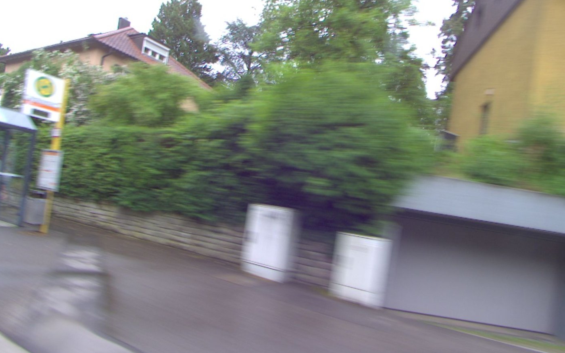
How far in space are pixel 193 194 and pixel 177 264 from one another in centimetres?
193

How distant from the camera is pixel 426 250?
9380mm

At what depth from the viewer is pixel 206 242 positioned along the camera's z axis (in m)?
8.76

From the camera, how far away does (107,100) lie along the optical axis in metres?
11.7

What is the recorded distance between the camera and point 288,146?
6.75 m

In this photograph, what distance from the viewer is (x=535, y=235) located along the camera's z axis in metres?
9.07

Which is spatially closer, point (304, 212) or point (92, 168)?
point (304, 212)

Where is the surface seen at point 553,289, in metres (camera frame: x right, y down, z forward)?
(6.50, 2.61, 9.26)

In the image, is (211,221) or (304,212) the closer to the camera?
(304,212)

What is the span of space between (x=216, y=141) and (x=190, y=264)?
2458 millimetres

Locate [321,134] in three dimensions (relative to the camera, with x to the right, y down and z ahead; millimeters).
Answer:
(628, -646, 6429)

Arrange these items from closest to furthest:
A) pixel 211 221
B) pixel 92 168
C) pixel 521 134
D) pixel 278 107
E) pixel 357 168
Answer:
pixel 357 168
pixel 278 107
pixel 211 221
pixel 521 134
pixel 92 168

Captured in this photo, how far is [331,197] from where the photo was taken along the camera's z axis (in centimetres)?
635

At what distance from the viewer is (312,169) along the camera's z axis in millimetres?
6383

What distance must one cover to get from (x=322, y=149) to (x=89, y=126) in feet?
32.0

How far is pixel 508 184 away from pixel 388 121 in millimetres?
3839

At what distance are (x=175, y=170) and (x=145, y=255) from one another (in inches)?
85.2

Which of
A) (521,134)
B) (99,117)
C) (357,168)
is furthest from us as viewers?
(99,117)

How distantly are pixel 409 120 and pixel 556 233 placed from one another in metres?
4.43

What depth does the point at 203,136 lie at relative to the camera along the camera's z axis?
8.81 meters

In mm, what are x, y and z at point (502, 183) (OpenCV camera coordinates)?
(4529, 142, 8122)

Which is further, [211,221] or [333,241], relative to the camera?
[211,221]

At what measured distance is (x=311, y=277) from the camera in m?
7.14
